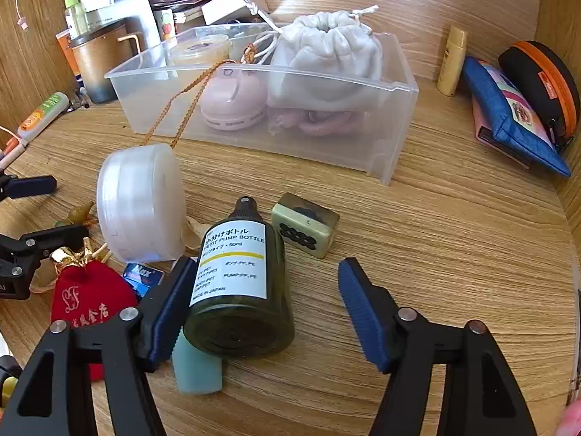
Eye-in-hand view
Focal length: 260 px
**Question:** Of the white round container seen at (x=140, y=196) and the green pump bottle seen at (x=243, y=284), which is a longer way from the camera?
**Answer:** the white round container

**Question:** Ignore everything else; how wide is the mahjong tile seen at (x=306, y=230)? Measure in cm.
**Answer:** 3.5 cm

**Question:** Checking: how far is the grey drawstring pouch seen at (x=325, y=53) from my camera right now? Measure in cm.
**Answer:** 12.8 cm

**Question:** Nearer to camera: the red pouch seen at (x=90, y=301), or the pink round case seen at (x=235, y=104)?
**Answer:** the red pouch

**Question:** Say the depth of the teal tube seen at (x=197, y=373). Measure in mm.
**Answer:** 92 mm

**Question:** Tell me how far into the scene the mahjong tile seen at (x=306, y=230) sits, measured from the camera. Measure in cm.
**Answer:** 12.9 cm

